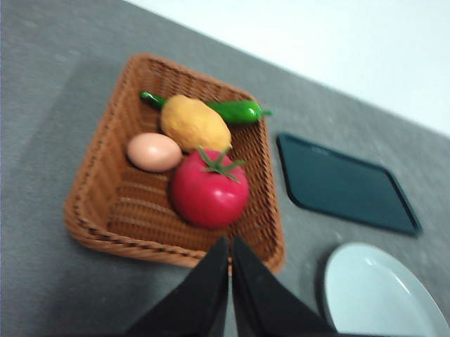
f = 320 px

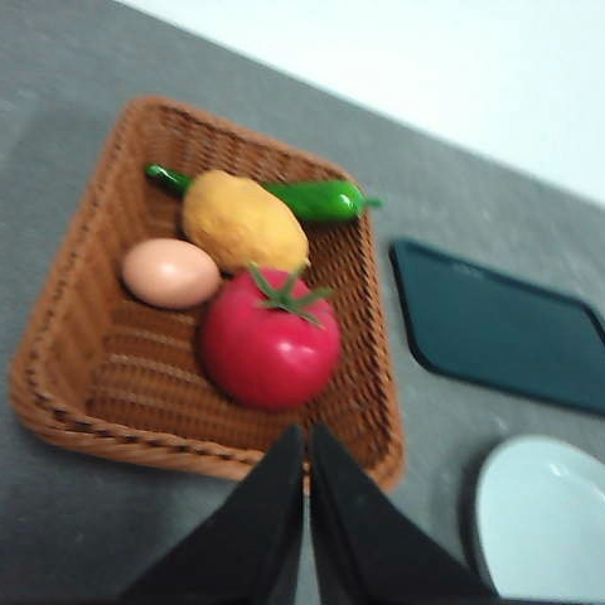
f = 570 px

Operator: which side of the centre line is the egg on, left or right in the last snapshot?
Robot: left
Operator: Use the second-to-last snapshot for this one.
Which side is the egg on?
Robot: left
